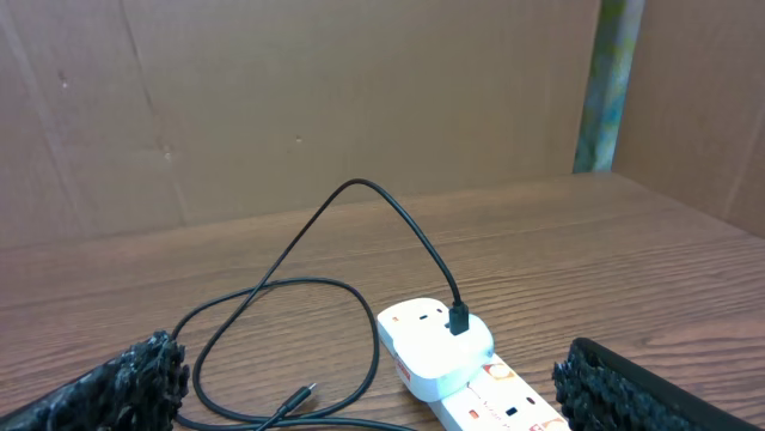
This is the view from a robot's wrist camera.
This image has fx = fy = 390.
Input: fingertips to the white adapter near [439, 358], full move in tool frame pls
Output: right 4.0 centimeters; down 12.7 centimeters; forward 12.7 centimeters
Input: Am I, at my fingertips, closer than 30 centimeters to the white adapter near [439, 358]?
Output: yes
